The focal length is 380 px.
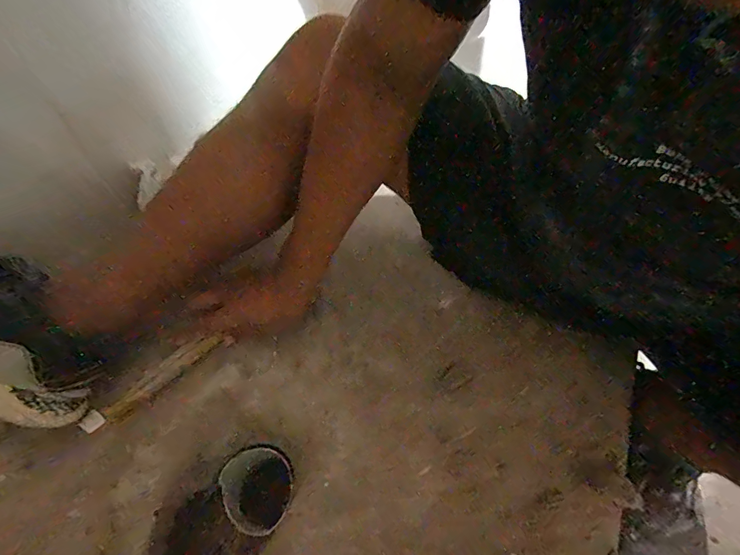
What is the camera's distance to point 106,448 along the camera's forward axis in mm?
401

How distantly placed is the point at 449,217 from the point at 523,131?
0.418ft

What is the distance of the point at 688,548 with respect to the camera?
16.32 inches

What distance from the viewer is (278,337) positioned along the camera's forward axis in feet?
1.56

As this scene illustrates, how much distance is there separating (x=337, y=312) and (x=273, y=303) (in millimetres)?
82

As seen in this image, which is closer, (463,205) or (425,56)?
(425,56)

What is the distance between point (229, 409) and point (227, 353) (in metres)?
0.07

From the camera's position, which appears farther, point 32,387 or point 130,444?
point 130,444

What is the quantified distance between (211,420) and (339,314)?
0.630 feet

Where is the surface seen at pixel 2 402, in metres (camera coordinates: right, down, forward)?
(-0.345, 0.118, 0.357)

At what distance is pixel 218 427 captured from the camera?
44.0 cm

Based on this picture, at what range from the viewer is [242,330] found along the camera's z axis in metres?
0.46

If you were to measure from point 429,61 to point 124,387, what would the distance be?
1.504 feet

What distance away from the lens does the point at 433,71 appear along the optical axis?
0.36m

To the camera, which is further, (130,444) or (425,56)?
(130,444)

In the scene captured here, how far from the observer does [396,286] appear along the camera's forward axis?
1.625ft

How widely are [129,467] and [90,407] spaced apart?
0.08 meters

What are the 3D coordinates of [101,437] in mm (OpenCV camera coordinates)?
(-283, 169, 401)

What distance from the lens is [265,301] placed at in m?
0.46

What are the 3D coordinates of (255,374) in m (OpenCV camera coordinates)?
(-0.140, 0.119, 0.465)

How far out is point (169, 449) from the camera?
0.42m
